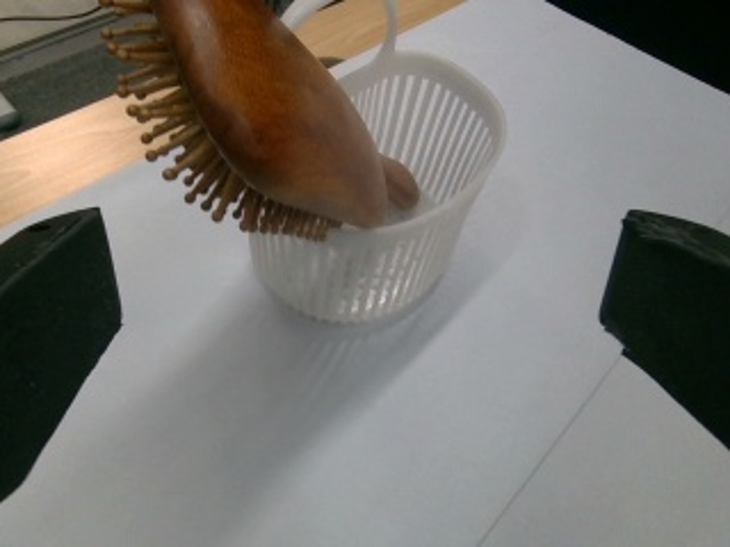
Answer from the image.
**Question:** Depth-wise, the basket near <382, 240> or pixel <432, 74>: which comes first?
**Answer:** Looks like the basket near <382, 240>.

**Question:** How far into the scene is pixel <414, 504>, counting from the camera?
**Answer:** It's roughly 0.229 metres from the lens.

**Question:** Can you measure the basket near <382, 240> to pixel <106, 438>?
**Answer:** That's roughly 0.158 metres.

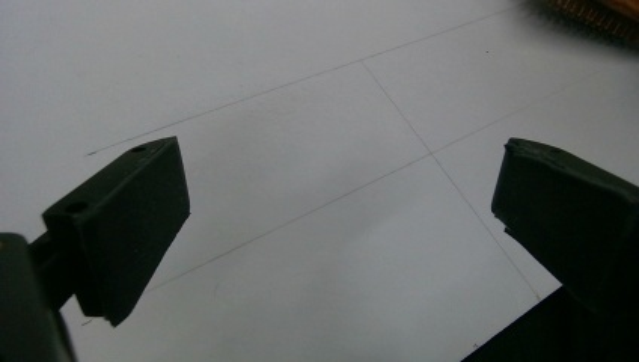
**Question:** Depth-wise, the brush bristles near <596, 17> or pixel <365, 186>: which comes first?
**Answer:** Looks like pixel <365, 186>.

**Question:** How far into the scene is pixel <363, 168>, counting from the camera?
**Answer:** It's roughly 0.213 metres from the lens.

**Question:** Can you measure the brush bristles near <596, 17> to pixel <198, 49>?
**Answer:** That's roughly 0.331 metres.

